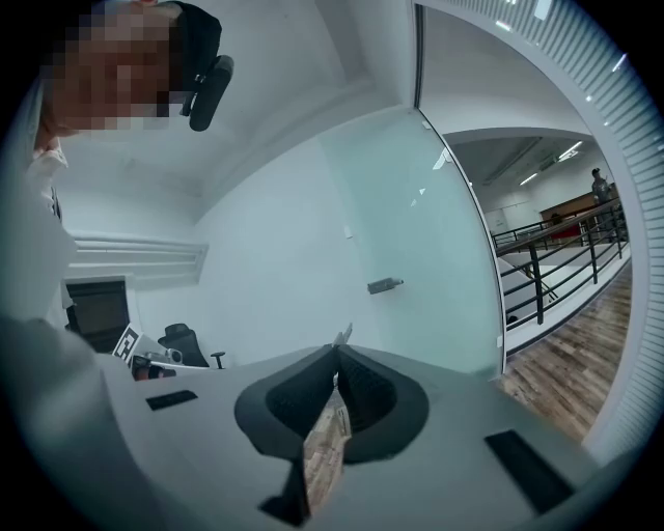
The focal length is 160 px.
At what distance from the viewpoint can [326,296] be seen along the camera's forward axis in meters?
1.137

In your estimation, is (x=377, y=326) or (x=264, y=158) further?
(x=264, y=158)

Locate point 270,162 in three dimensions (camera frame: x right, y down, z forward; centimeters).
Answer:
(-65.5, -106.6, 137.7)

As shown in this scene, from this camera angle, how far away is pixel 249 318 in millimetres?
1403

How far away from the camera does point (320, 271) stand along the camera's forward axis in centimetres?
115.8

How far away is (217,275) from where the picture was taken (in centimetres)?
159.2

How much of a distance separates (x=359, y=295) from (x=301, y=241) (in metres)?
0.610

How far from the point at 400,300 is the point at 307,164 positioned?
1.327 metres

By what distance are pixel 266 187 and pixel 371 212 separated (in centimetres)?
107.2

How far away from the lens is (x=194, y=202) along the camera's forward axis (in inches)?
73.06

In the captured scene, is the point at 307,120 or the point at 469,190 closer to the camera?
the point at 469,190

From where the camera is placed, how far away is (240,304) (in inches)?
57.04

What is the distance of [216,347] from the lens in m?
1.618

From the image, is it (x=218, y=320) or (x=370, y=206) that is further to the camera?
(x=218, y=320)

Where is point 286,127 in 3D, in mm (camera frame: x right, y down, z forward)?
(-511, -1513, 1337)

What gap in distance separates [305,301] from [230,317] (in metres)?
1.013

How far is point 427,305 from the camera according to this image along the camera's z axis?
0.889 m

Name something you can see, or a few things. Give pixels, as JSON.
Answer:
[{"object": "small key", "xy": [343, 334]}]
